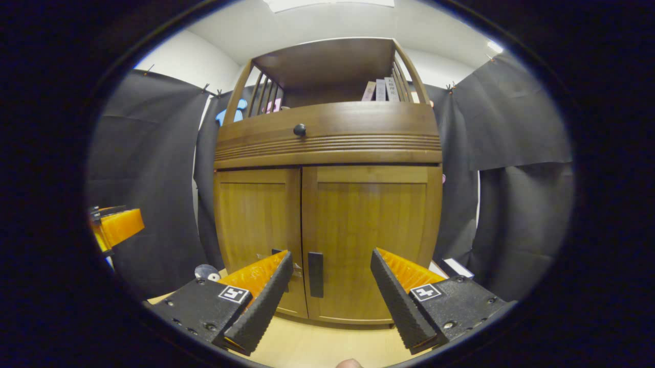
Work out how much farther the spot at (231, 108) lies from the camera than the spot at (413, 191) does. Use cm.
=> approximately 9.3cm
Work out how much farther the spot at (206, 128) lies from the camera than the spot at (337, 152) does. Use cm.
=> approximately 56.0cm
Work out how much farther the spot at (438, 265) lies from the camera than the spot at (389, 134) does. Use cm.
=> approximately 12.5cm
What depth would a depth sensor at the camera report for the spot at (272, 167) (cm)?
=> approximately 33.4cm
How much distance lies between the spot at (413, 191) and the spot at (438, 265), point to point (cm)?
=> approximately 38.6cm
